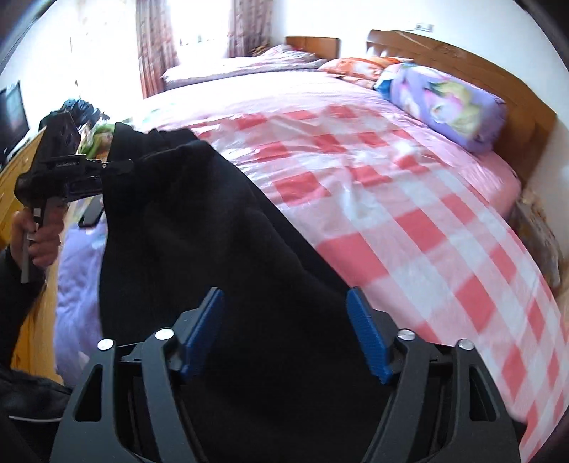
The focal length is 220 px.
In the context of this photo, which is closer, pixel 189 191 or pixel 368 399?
pixel 368 399

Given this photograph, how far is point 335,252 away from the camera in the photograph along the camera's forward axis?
0.209m

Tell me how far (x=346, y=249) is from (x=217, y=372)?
159mm

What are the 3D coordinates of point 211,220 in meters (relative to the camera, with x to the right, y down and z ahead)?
(-0.072, -0.015, 0.205)

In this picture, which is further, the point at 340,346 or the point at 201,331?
the point at 340,346

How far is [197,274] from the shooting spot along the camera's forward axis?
17.3 centimetres

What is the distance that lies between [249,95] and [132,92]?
3.450 m

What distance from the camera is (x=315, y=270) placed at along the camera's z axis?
0.576 feet

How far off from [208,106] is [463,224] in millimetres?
947

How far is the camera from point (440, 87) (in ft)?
2.197

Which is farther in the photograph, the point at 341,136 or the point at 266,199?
the point at 341,136

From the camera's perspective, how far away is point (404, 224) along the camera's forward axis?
234mm

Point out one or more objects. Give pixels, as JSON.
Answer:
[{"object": "headboard", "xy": [462, 68]}]

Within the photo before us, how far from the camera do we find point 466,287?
17.8 cm

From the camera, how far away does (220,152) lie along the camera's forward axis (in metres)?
0.329

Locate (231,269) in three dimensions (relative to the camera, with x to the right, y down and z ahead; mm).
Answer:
(-45, 27, 176)

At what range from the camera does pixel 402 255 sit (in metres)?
0.206

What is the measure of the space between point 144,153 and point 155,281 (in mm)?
180
